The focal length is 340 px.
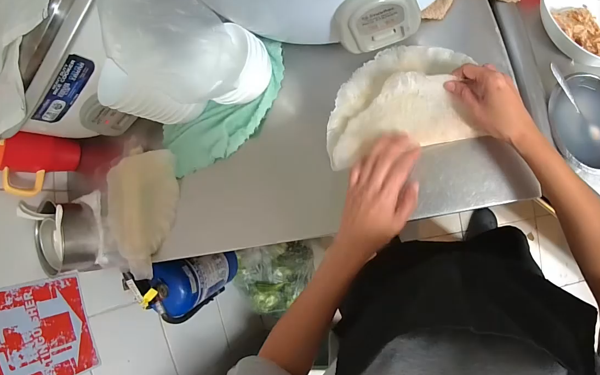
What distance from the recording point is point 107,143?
0.73 meters

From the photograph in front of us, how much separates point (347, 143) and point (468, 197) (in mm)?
174

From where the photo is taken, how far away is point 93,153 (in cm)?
71.2

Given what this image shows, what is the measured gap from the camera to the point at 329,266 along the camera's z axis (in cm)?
37.2

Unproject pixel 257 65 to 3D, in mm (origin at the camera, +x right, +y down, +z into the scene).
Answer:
(-63, -165, 436)

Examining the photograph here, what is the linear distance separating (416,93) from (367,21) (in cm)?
11.7

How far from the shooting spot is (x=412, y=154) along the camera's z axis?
0.36 m

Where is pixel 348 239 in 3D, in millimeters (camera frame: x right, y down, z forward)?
(53, 58, 369)

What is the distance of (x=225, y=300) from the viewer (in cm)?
122.9

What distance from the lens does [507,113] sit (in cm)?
30.5

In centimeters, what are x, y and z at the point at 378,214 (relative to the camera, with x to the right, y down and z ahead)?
(8.5, 2.9, 35.9)

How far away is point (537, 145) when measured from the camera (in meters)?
0.29

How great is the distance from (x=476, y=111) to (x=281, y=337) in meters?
0.34

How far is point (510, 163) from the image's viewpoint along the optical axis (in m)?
0.38

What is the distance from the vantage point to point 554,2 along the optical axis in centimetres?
39.4

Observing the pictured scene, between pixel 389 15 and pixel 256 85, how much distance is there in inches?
8.46
